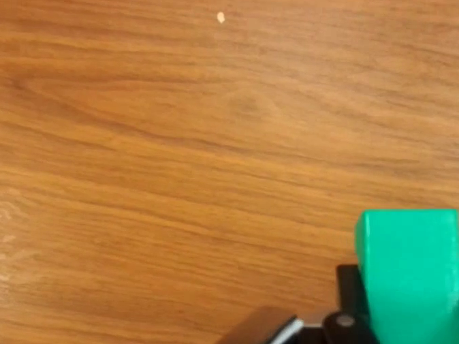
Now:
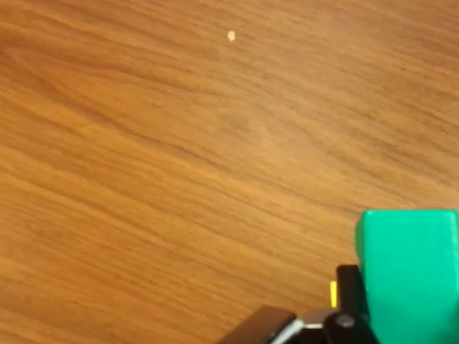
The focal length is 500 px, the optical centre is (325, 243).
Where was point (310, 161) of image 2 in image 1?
[322, 126]
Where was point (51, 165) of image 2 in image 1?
[94, 183]
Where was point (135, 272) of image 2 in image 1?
[191, 262]
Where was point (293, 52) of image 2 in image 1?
[283, 19]
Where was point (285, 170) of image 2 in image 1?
[300, 140]
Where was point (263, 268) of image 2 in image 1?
[301, 236]
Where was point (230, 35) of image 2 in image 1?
[219, 16]
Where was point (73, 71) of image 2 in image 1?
[88, 90]
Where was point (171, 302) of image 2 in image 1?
[228, 281]
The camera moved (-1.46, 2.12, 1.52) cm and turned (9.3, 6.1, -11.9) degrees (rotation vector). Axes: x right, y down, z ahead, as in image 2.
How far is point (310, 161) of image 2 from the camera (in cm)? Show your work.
In image 1: (322, 126)
Lens distortion: small
With the camera's turn undone = (322, 126) rotated by (-9.3, -6.1, 11.9) degrees = (285, 205)
Shift in y = 205 - 161 = 44 px
Pixels from centre = 205 - 243 = -38 px
Depth = (focal length × move down - pixels from centre × move ahead) / shift = (500 × 2.12 - (-38) × 1.52) / 44 = (1060 - (-57.76)) / 44 = 1117.76 / 44 = 25.4 cm
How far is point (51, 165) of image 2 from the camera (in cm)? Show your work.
In image 1: (94, 183)
Lens distortion: small
With the camera's turn undone = (94, 183) rotated by (-9.3, -6.1, 11.9) degrees = (40, 209)
Shift in y = 209 - 165 = 44 px
Pixels from centre = 209 - 243 = -34 px
Depth = (focal length × move down - pixels from centre × move ahead) / shift = (500 × 2.12 - (-34) × 1.52) / 44 = (1060 - (-51.68)) / 44 = 1111.68 / 44 = 25.3 cm
